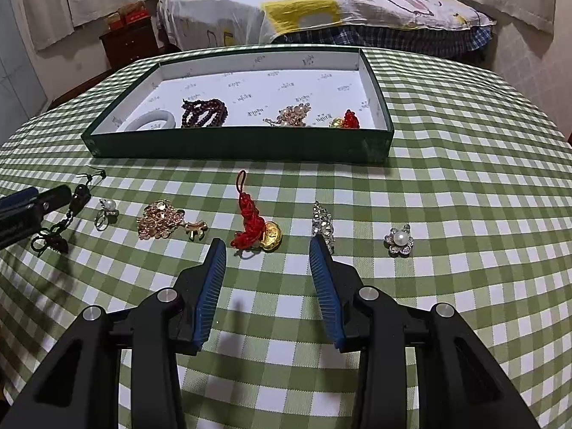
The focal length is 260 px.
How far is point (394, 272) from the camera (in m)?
0.145
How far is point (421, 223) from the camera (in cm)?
16.6
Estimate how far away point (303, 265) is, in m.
0.158
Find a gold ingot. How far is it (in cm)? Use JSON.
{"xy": [270, 240], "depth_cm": 16.9}
